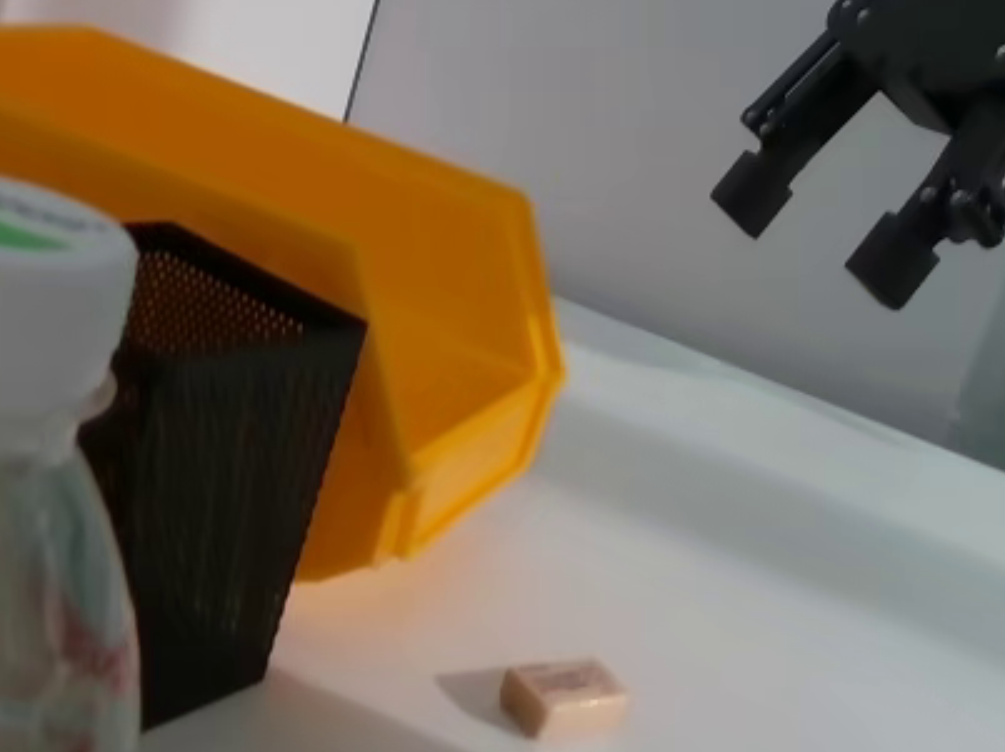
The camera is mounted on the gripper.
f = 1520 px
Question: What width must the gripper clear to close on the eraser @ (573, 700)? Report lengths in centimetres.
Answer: About 2.2 centimetres

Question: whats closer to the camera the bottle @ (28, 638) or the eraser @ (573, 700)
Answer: The bottle

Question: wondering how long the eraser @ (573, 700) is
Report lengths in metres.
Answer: About 0.036 metres

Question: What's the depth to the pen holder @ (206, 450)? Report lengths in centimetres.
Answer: About 35.3 centimetres

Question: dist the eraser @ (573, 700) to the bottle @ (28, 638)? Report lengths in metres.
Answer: About 0.277 metres

